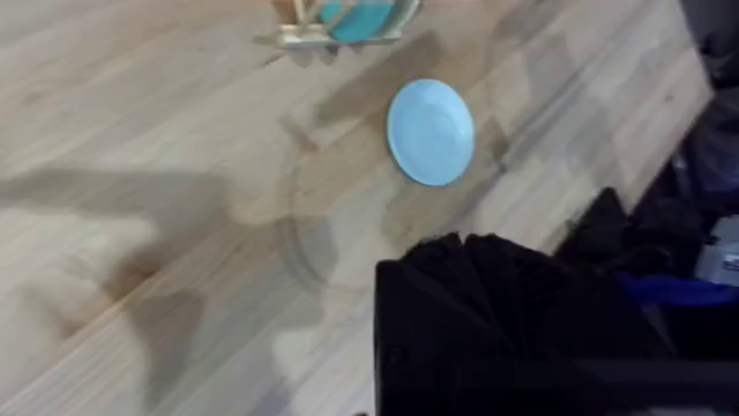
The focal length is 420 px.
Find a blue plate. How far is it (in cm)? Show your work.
Location: (430, 119)
Endpoints: (430, 80), (430, 185)
Apparent size = 185 − 80 = 105 px
Actual size ≈ 11.3 cm
Depth = focal length × actual size / apparent size = 420 × 11.3 / 105 = 45.2 cm
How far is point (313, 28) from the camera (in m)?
0.38
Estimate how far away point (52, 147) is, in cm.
29.3
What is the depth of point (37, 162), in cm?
28.8
